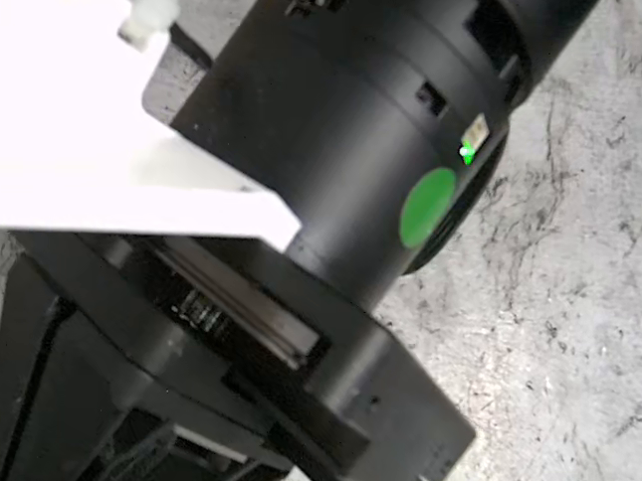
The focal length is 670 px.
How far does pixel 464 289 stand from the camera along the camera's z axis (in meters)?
0.298

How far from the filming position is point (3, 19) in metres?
0.068

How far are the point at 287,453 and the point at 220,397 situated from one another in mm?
20

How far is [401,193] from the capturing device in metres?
0.121

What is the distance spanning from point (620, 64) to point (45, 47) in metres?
0.309

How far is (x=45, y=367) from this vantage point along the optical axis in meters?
0.107

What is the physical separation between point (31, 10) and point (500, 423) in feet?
0.849

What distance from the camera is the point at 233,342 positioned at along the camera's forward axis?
0.104 metres

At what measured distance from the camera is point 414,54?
4.70 inches

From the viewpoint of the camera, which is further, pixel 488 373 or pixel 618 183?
pixel 618 183

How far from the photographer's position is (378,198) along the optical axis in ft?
0.387

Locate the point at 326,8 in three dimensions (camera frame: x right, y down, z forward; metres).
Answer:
(0.000, -0.036, 0.120)

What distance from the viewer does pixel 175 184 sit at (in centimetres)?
8.8

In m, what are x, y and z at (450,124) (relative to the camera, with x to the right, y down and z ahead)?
(0.020, -0.018, 0.125)

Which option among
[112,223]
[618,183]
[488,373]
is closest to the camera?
[112,223]

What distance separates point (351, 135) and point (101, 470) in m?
0.067

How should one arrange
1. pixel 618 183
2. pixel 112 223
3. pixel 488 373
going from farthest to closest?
pixel 618 183, pixel 488 373, pixel 112 223

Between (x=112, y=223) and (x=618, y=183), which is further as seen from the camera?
(x=618, y=183)

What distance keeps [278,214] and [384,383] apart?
27 mm

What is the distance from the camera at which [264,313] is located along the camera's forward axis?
0.099 m

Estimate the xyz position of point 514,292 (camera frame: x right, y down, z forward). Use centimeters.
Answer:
(7.4, 2.2, 30.4)

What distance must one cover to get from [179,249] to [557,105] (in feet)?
0.847
